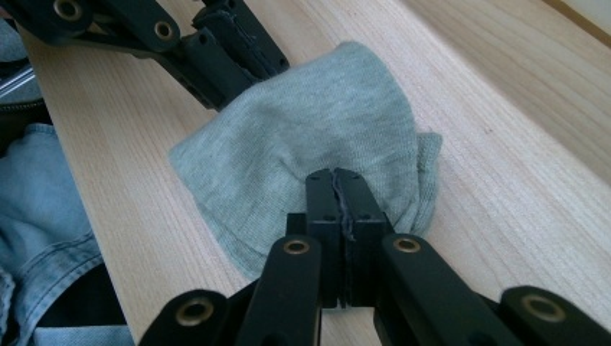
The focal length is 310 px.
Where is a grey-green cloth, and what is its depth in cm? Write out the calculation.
Position in the image: (322, 118)
Opposite edges: (214, 232), (411, 116)
Size in the image = sqrt((411 - 214)^2 + (232 - 116)^2) = 229 px
Physical size ≈ 7.0 cm
Distance = focal length * physical size / size in the image = 310 * 7.0 / 229 = 9.5 cm
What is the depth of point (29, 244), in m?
0.201
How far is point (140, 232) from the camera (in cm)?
13.3
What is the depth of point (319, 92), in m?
0.088
